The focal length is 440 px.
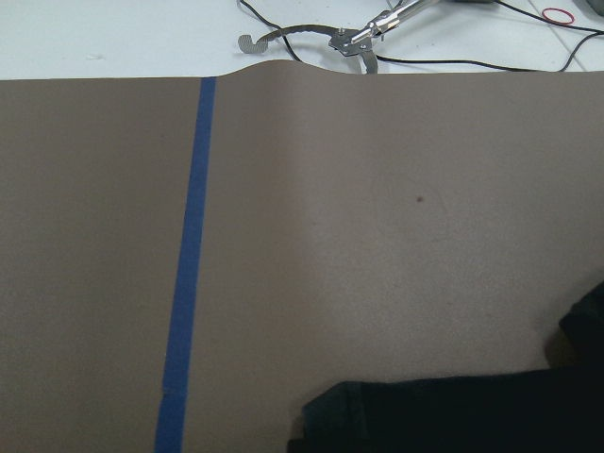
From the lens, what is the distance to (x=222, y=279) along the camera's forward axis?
0.206m

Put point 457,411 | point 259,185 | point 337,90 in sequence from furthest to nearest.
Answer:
point 337,90
point 259,185
point 457,411

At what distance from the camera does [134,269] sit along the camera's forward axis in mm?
208

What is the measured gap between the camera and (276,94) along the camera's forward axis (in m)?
0.289

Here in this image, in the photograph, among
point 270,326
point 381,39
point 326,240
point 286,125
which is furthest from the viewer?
point 381,39

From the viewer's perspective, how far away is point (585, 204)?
241 millimetres

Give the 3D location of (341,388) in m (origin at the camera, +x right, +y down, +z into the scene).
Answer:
(0.015, 0.064, 0.175)

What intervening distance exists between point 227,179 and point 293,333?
0.098 meters

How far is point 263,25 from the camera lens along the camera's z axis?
0.551 metres

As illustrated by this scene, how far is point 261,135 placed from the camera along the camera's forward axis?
0.267m

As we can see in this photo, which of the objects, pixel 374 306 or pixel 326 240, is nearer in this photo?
pixel 374 306

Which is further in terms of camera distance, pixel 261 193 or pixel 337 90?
pixel 337 90

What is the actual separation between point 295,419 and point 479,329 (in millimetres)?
90

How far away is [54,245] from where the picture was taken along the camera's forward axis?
8.48 inches

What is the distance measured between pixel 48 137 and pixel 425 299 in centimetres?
23.4

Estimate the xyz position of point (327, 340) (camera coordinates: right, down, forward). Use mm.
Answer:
(11, 48, 190)

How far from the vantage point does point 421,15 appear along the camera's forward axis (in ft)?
1.880

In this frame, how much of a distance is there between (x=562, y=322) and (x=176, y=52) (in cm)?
47.7

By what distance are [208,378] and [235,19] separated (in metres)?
0.502

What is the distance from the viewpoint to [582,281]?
211mm

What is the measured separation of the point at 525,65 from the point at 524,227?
37.1 cm

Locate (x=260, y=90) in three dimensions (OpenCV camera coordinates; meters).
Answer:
(-0.028, -0.092, 0.292)

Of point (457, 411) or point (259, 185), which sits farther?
point (259, 185)
